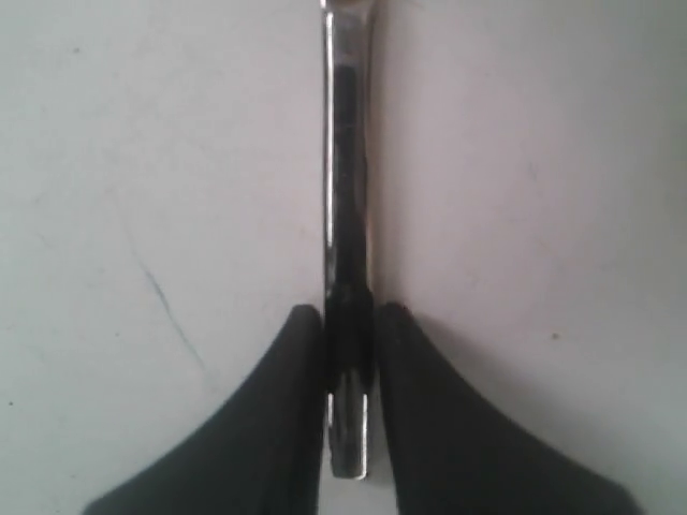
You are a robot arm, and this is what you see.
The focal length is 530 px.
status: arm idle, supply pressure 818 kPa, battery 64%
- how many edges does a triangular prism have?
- nine edges
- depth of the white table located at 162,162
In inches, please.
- 4.7 in.
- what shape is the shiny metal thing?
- it's long, thin and straight, like a narrow bar.
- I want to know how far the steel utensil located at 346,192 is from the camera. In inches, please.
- 4.6 in.
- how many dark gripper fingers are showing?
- there are two dark gripper fingers showing.
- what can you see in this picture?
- there's a shiny metal bar or handle, two dark gripper fingers and a pale surface with a few marks on it.
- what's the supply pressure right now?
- the supply pressure is 818 kPa.
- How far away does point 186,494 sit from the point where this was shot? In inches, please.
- 2.3 in.
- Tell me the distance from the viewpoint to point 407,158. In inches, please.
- 4.6 in.
